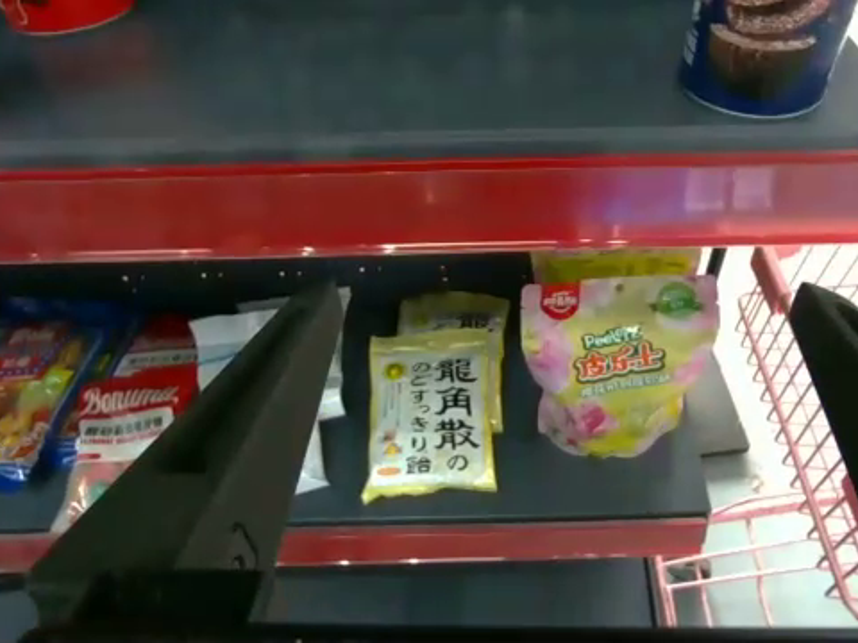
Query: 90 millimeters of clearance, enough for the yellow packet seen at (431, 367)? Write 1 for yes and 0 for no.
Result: 0
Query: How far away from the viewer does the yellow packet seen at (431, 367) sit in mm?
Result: 635 millimeters
